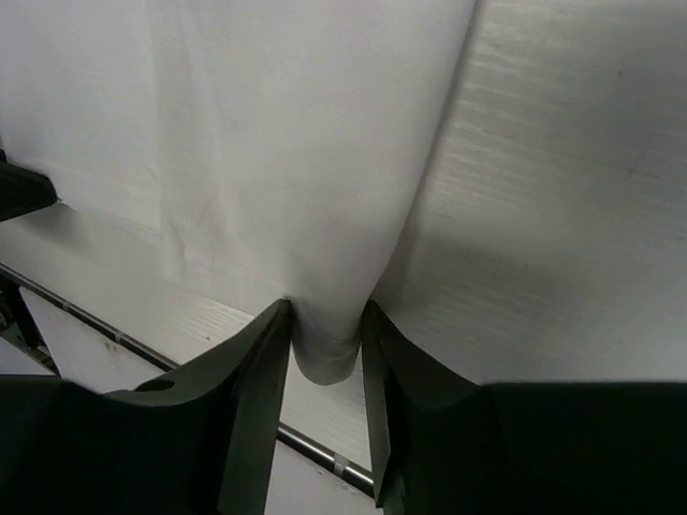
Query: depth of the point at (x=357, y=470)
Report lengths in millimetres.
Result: roughly 203 millimetres
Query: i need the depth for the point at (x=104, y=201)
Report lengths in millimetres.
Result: roughly 198 millimetres
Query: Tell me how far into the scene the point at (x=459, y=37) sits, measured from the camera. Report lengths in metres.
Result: roughly 0.09 metres
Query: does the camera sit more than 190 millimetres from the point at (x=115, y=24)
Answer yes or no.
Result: no
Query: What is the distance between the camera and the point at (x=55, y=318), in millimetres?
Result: roughly 294 millimetres
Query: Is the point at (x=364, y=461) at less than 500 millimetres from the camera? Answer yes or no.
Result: yes
